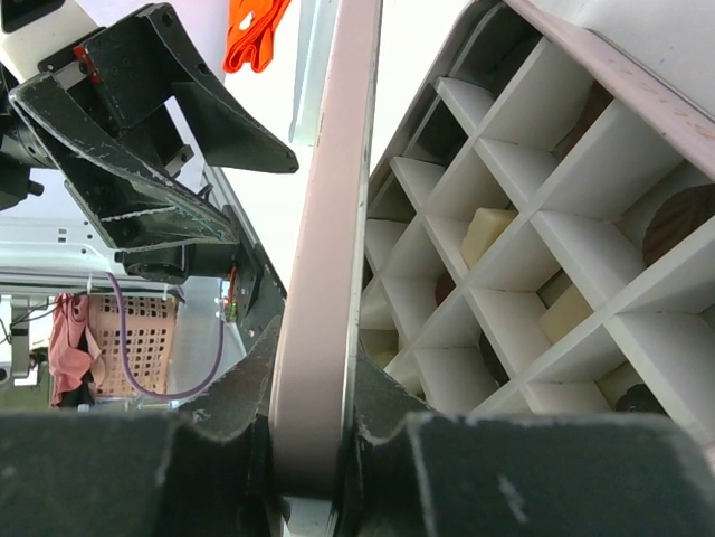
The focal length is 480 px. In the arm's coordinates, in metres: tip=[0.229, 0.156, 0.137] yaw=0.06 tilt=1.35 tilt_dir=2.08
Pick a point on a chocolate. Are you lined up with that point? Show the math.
Chocolate: at (697, 201)
Going straight down, the gripper lands at: (501, 331)
Gap right in the image ≈ 0.060 m
Gap up in the image ≈ 0.038 m
Image right, in the arm's axes = (cos(yaw), sin(yaw)) = (cos(0.06), sin(0.06)) = (0.998, 0.060)
Image up, in the arm's axes = (-sin(yaw), cos(yaw)) = (-0.060, 0.998)
Move = gap right · image right + gap up · image up = 0.060 · (0.998, 0.060) + 0.038 · (-0.060, 0.998) = (0.058, 0.042) m
New position = tip + move = (0.229, 0.156) + (0.058, 0.042) = (0.287, 0.198) m
Distance to move = √(0.058² + 0.042²) = 0.072 m
Lined up (within 0.02 m)? 0.072 ≥ 0.02, so no
